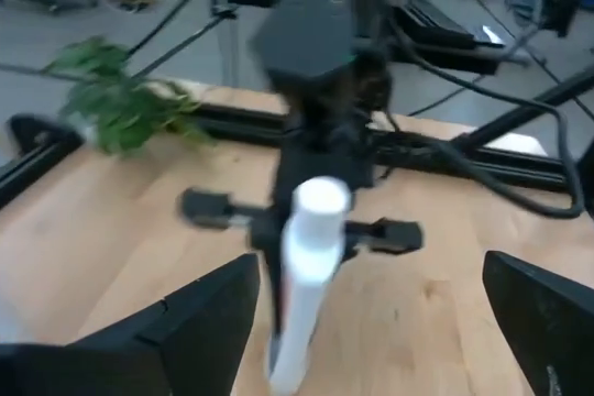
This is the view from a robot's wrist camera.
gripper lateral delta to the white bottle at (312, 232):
left by 2 cm
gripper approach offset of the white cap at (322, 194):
7 cm
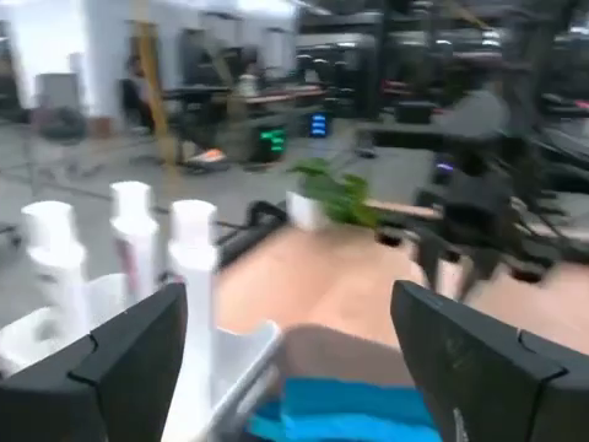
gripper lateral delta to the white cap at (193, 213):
left by 5 cm
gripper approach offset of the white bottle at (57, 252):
15 cm
